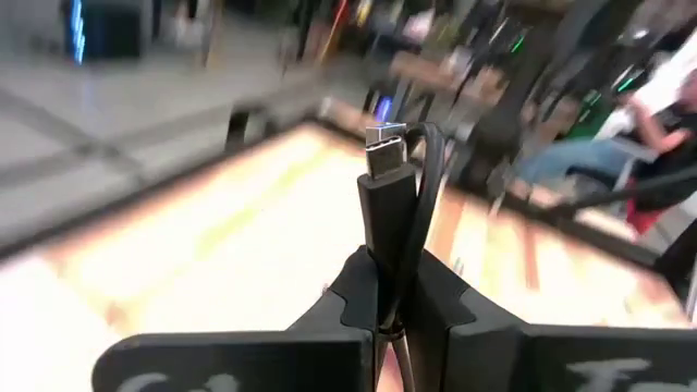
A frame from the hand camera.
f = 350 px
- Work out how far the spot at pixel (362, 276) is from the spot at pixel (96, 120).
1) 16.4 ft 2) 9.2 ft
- 2)
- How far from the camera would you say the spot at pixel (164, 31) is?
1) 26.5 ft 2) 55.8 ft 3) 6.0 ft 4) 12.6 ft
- 4)
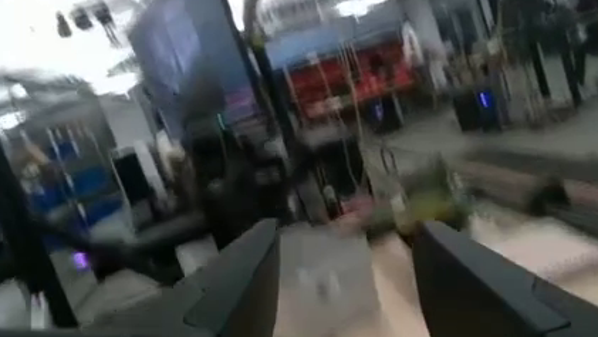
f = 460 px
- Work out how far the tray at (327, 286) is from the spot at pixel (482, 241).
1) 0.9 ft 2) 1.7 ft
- 1)
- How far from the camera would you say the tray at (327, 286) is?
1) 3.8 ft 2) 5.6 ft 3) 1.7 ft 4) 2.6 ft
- 3)
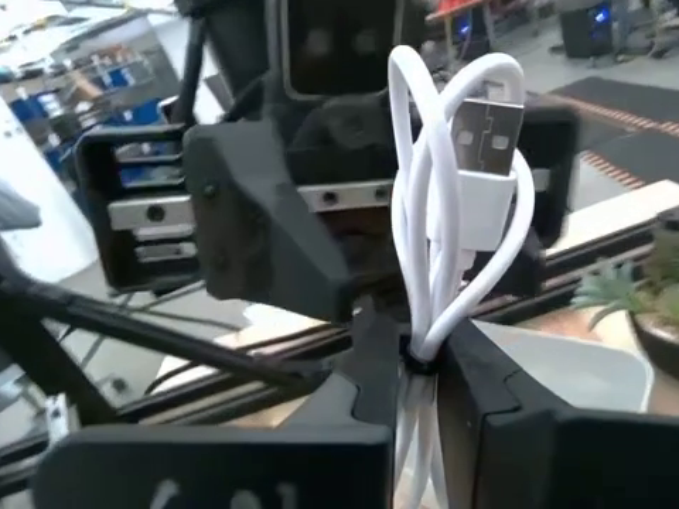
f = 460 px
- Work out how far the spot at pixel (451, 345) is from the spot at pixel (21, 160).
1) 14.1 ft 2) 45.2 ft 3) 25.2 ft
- 1)
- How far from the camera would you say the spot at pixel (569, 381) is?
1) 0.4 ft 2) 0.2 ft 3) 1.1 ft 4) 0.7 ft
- 3)
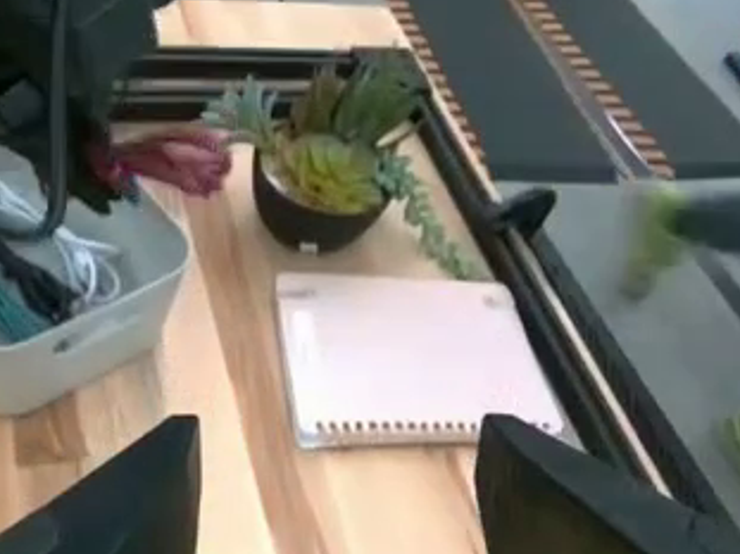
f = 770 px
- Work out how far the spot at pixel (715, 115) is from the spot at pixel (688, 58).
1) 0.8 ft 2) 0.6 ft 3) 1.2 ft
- 3)
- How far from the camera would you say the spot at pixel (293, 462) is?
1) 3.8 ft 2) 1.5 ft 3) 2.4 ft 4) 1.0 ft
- 2)
